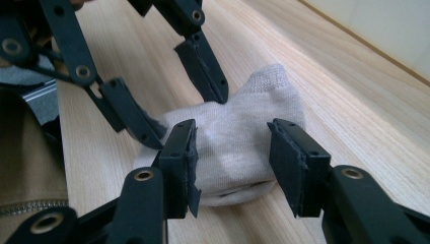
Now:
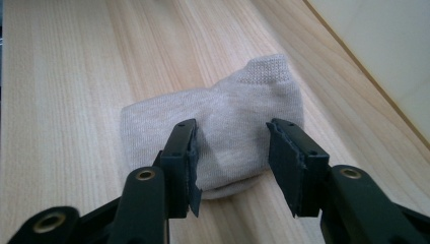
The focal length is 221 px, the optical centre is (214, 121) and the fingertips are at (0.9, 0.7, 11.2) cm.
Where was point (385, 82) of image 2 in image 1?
[397, 53]
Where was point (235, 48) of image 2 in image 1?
[254, 50]
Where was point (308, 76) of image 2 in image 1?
[325, 61]
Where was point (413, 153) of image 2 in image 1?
out of view
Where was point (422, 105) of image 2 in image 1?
out of view
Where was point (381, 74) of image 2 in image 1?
[392, 47]
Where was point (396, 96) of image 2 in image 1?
[410, 62]
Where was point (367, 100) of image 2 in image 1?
[384, 72]
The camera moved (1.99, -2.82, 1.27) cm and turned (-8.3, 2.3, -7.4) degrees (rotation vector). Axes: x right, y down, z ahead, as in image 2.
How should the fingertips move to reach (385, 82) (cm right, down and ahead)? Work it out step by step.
In image 1: (397, 53)
Lens distortion: small
With the camera's turn undone = (397, 53) rotated by (8.3, -2.3, 7.4) degrees = (400, 44)
Disparity in y = 44 - 82 = -38 px
Pixels from centre = 44 - 121 = -77 px
Depth = (focal length · move down - pixels from centre · move ahead) / disparity = (221 · (-2.82) - (-77) · 1.27) / (-38) = (-623.22 - (-97.79)) / (-38) = -525.43 / (-38) = 13.8 cm
Right of the camera = (x - centre x) · depth / focal length = (385 - 214) · 13.8 / 221 = 10.7 cm
Down from the camera = (y - centre y) · depth / focal length = (82 - 121) · 13.8 / 221 = -2.4 cm
Offset = (right, down, depth) - fingertips = (10.7, -2.4, 13.8) - (0.9, 0.7, 11.2) = (9.8, -3.1, 2.6) cm
Would the fingertips close on that exact spot? no
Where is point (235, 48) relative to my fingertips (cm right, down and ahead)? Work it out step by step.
In image 1: (254, 50)
Lens distortion: small
With the camera's turn undone = (254, 50) rotated by (8.3, -2.3, 7.4) degrees = (258, 19)
Disparity in y = 19 - 48 = -29 px
Pixels from centre = 19 - 121 = -102 px
Depth = (focal length · move down - pixels from centre · move ahead) / disparity = (221 · (-2.82) - (-102) · 1.27) / (-29) = (-623.22 - (-129.54)) / (-29) = -493.68 / (-29) = 17.0 cm
Right of the camera = (x - centre x) · depth / focal length = (235 - 214) · 17.0 / 221 = 1.6 cm
Down from the camera = (y - centre y) · depth / focal length = (48 - 121) · 17.0 / 221 = -5.6 cm
Offset = (right, down, depth) - fingertips = (1.6, -5.6, 17.0) - (0.9, 0.7, 11.2) = (0.7, -6.3, 5.8) cm
Would the fingertips close on that exact spot? no
